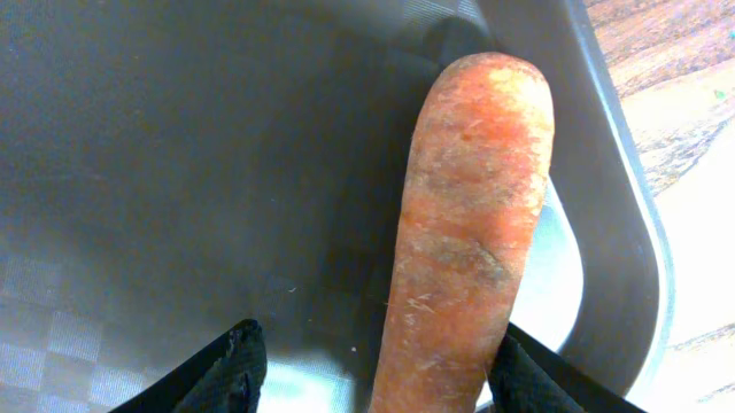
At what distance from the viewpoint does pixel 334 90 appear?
88 millimetres

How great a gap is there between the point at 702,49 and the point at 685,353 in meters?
0.087

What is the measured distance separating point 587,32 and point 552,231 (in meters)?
0.049

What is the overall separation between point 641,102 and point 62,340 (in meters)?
0.162

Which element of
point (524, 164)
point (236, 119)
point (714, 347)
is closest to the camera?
point (524, 164)

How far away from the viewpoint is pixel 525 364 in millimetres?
72

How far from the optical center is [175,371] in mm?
66

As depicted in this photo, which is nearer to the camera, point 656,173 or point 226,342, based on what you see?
point 226,342

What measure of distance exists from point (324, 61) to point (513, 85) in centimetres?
4.3

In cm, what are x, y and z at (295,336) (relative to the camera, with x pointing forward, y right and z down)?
(10.0, -2.0, 3.5)

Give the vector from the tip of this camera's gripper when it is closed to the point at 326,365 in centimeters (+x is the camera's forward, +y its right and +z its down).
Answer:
(0.7, -1.1, 1.0)

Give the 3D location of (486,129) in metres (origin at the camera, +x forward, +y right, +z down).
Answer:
(0.068, 0.021, -0.014)

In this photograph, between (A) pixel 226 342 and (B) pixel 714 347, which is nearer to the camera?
(A) pixel 226 342

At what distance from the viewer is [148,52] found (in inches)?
3.31

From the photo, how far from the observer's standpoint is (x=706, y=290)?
0.353ft

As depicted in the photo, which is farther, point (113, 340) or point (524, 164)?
point (113, 340)

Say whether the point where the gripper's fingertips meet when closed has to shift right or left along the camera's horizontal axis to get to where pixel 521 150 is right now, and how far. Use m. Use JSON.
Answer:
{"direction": "right", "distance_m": 0.028}

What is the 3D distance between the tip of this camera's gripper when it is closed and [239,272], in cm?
3.7

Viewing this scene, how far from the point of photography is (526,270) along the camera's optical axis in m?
0.100

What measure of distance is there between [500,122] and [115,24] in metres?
0.086

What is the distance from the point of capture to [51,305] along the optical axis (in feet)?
0.308

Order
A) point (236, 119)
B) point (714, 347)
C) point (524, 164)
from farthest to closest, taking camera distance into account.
1. point (714, 347)
2. point (236, 119)
3. point (524, 164)

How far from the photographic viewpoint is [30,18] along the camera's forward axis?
82 millimetres

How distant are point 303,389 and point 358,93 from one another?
8.0 cm

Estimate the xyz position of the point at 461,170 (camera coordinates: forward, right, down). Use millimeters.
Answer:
(70, 17, -7)

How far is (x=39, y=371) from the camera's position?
9.7 centimetres
